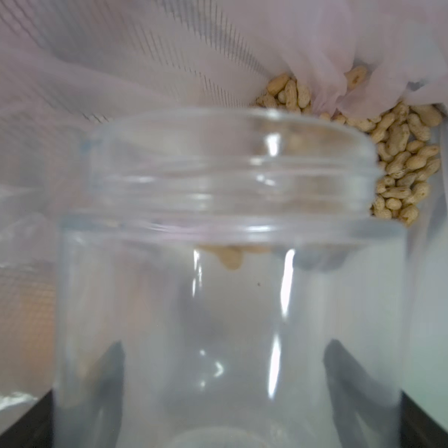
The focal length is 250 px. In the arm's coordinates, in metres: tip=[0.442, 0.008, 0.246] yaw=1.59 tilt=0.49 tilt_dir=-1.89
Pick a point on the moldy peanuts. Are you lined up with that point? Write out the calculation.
Moldy peanuts: at (400, 155)
Spot straight below the gripper: (316, 205)
Gap right in the picture ≈ 0.067 m
Gap up in the picture ≈ 0.058 m
Picture right, in the arm's axes = (cos(yaw), sin(yaw)) = (cos(1.59), sin(1.59)) = (-0.019, 1.000)
Picture up, in the arm's axes = (-sin(yaw), cos(yaw)) = (-1.000, -0.019)
Move = gap right · picture right + gap up · picture up = 0.067 · (-0.019, 1.000) + 0.058 · (-1.000, -0.019) = (-0.059, 0.066) m
Goal = tip + move = (0.442, 0.008) + (-0.059, 0.066) = (0.383, 0.074) m
Distance to move = √((-0.059)² + 0.066²) = 0.089 m
Lined up (within 0.02 m)? 0.089 ≥ 0.02, so no
